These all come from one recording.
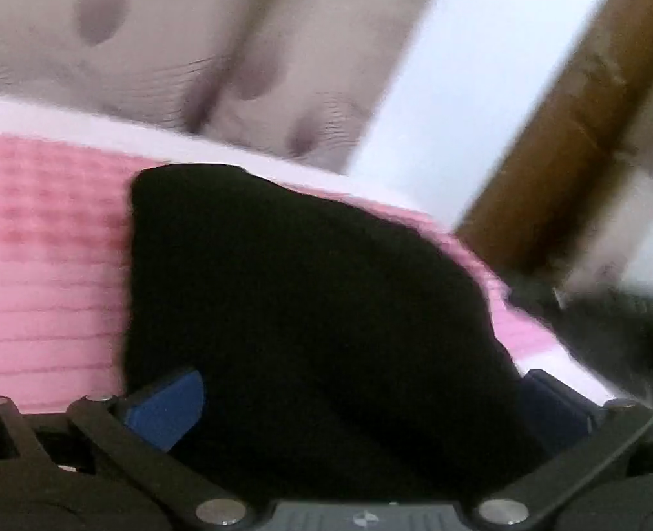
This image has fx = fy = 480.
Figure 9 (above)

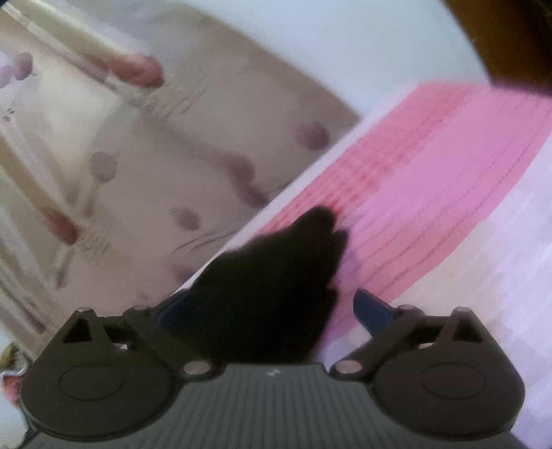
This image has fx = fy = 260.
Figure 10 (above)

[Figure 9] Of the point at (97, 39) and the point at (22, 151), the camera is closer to the point at (22, 151).
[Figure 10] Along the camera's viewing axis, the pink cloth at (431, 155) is 26.4 cm out.
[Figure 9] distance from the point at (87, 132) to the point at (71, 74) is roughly 6.3 cm
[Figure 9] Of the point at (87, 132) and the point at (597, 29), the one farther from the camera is the point at (597, 29).
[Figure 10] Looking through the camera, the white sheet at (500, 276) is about 13.3 cm away.
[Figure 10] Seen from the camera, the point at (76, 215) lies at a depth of 50.2 cm.
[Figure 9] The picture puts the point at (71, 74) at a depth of 39.6 cm.
